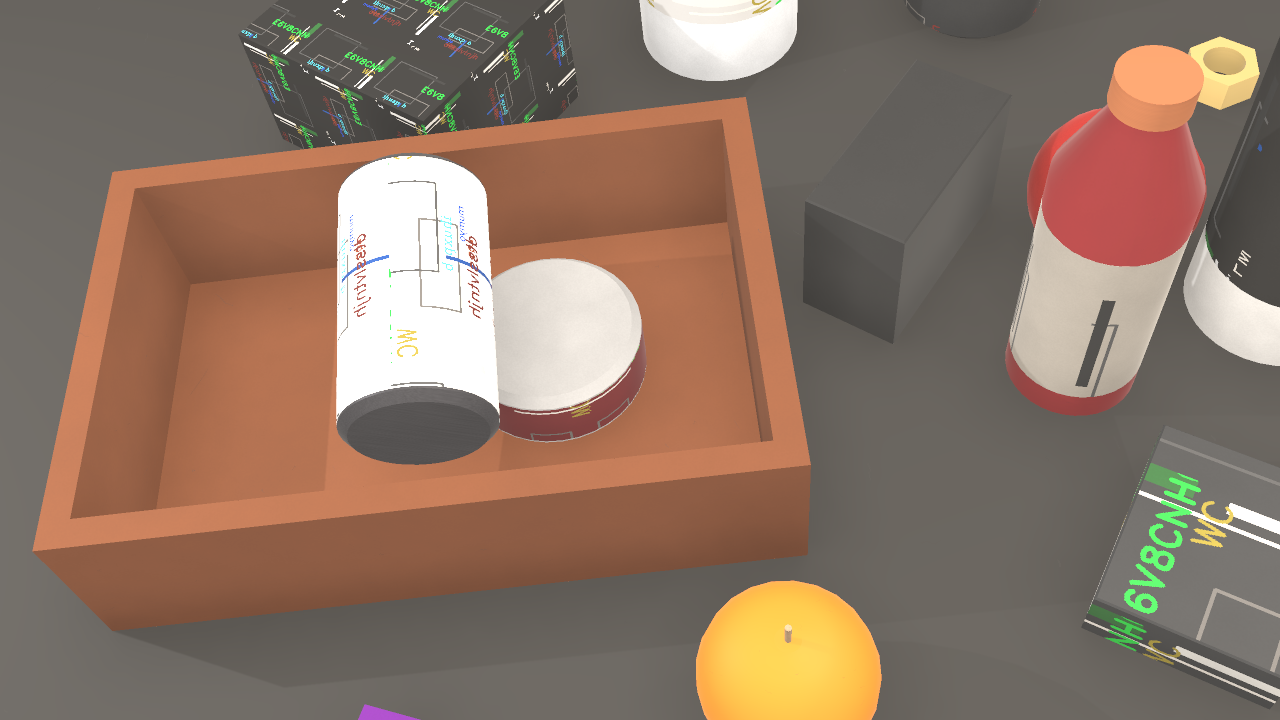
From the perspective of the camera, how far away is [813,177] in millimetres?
686

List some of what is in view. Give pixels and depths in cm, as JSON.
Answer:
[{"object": "can", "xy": [564, 349], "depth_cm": 58.9}]

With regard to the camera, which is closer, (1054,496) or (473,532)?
(473,532)

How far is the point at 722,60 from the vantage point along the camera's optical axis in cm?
72.1

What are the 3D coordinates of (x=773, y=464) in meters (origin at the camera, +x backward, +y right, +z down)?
(-0.504, 0.051, 0.040)

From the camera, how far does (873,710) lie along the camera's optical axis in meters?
0.49

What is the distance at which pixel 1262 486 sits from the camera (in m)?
0.53

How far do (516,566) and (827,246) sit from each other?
7.76 inches

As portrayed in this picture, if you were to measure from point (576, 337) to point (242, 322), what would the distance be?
18.2cm

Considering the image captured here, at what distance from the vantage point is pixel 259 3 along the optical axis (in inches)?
31.75

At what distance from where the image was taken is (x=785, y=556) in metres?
0.56

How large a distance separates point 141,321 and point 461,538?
7.79 inches

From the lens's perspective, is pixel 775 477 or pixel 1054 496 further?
pixel 1054 496

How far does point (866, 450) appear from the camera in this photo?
590 mm

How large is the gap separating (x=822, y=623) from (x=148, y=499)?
310 millimetres

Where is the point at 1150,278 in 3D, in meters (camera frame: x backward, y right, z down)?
(-0.513, 0.197, -0.032)

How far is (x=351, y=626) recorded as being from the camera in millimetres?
562
